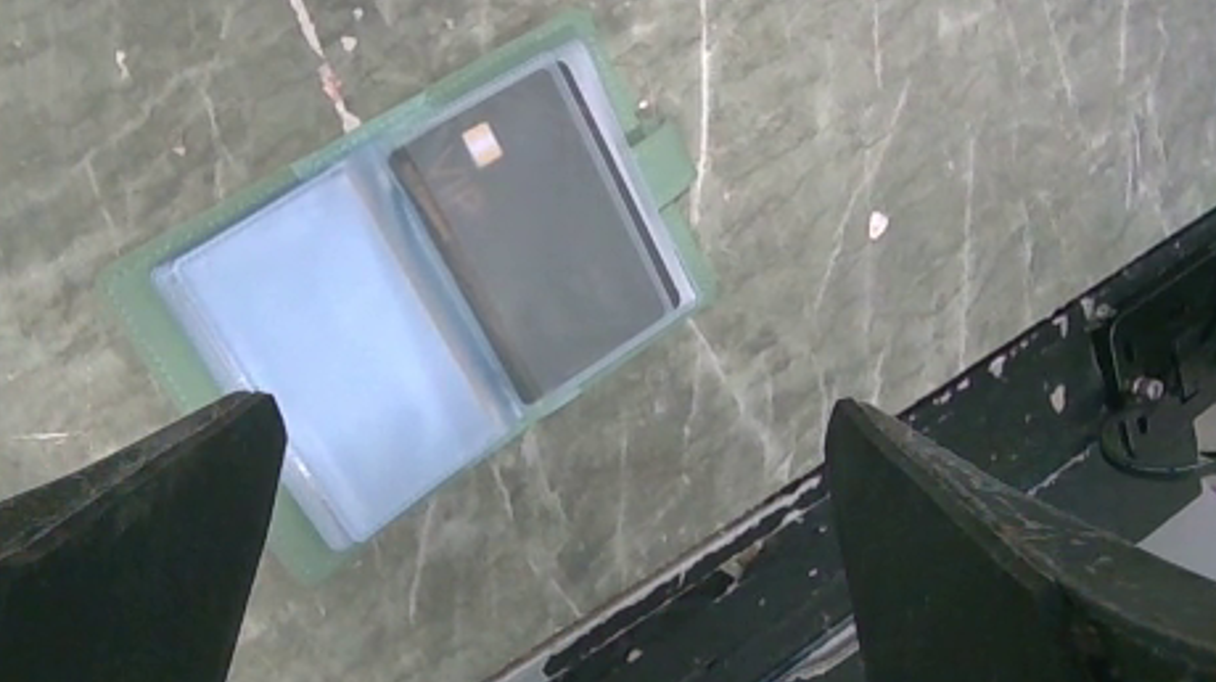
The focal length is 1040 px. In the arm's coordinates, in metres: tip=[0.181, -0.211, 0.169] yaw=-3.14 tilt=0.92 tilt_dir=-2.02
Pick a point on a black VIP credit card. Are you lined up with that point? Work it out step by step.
Black VIP credit card: at (527, 207)
Going straight down, the gripper lands at: (601, 425)
Gap right in the picture: about 0.058 m, after correcting for the viewing angle (in raw pixels, the point is left of the landing spot)
Gap up in the picture: about 0.034 m
Picture right, in the arm's axes = (cos(yaw), sin(yaw)) = (cos(-3.14), sin(-3.14)) = (-1.000, -0.002)
Picture up, in the arm's axes = (-sin(yaw), cos(yaw)) = (0.002, -1.000)
Move = gap right * picture right + gap up * picture up = 0.058 * (-1.000, -0.002) + 0.034 * (0.002, -1.000) = (-0.058, -0.034) m
Goal = tip + move = (0.181, -0.211) + (-0.058, -0.034) = (0.123, -0.245) m
Length of the move = sqrt((-0.058)^2 + (-0.034)^2) = 0.067 m
Lined up (within 0.02 m)? 0.067 >= 0.02, so no
